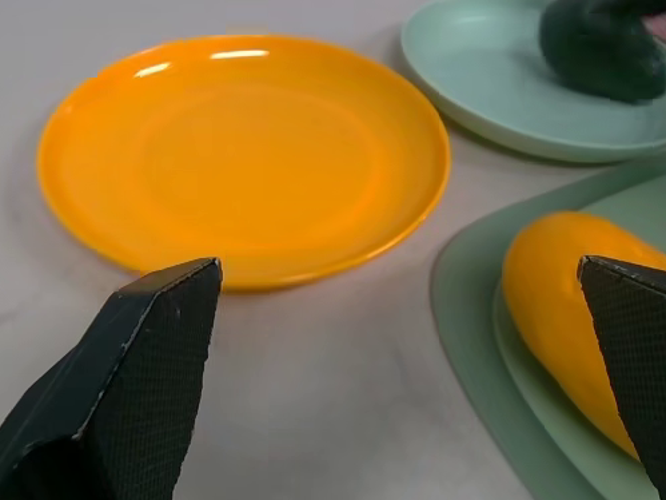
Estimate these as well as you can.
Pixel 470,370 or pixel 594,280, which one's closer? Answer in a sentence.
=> It's pixel 594,280.
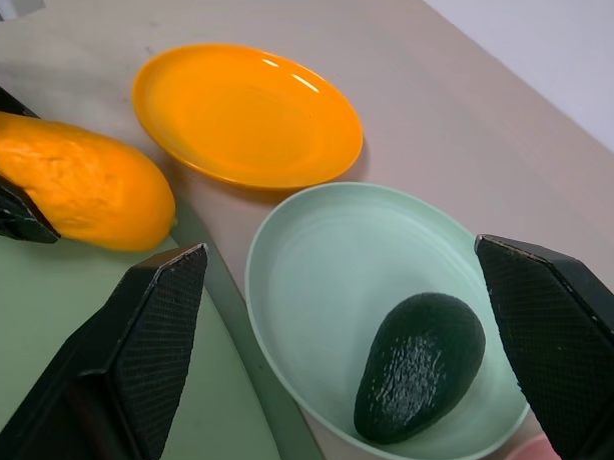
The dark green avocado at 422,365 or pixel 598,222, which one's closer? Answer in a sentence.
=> It's the dark green avocado at 422,365.
